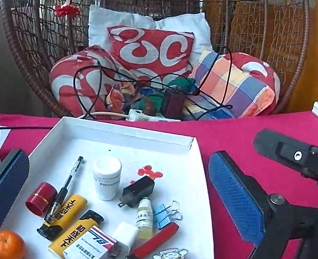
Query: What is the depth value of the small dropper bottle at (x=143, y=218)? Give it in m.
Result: The camera is 0.254 m from the small dropper bottle at (x=143, y=218).
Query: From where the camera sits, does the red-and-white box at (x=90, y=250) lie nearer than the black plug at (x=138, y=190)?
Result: yes
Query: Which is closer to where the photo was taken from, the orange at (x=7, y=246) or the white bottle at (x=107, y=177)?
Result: The orange is closer to the camera.
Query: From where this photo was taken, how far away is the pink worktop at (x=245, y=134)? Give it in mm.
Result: 495 mm.
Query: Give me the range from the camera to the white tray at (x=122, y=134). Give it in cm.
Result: It's roughly 39.1 cm from the lens.
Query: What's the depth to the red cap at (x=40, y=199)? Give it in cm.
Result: I'd say 23.3 cm.
